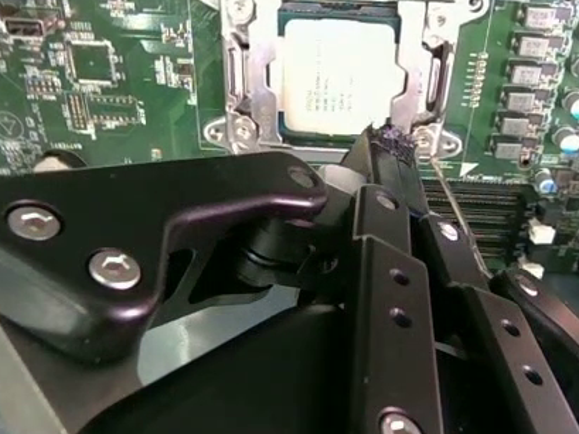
I'd like the distance from the camera to the spot at pixel (36, 211). Round it.
Answer:
0.08 meters
Has the green motherboard at (85, 62) got more than 0.5 meters of space between it and the camera? Reply YES or NO.
Answer:
NO
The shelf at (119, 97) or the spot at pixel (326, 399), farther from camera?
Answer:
shelf not found
